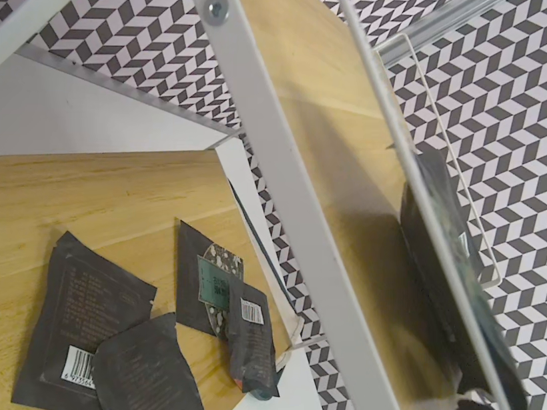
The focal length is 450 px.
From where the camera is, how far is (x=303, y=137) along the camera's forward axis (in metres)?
0.129

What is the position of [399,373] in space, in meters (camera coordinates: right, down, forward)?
(0.035, 0.045, 0.132)

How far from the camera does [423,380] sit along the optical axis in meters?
0.151

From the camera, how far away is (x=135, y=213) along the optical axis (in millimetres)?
314

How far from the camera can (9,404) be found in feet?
0.630

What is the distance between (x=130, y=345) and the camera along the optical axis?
0.262 metres

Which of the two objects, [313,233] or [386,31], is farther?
[386,31]

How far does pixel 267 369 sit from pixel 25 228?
24.4cm

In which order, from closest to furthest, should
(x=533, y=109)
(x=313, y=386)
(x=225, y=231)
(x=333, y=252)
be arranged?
(x=333, y=252), (x=225, y=231), (x=533, y=109), (x=313, y=386)

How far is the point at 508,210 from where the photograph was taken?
0.791 meters

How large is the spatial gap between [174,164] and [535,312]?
0.663 m

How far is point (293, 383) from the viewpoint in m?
0.786

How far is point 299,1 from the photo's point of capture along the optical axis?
18.8 cm

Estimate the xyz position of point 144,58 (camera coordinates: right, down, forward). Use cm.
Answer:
(-18.5, -19.4, 62.8)

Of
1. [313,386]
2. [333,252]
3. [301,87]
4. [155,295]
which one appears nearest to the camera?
[333,252]

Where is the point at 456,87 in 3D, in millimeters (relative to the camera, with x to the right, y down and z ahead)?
(311, -190, 828)

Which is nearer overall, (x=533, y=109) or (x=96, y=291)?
(x=96, y=291)

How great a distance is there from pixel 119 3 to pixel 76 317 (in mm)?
409

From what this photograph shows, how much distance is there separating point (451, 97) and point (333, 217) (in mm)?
780

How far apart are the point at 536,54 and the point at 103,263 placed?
77.3 centimetres

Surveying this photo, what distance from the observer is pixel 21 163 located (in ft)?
0.789

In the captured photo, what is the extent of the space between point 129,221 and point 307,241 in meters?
0.216

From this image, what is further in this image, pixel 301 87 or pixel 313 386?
pixel 313 386
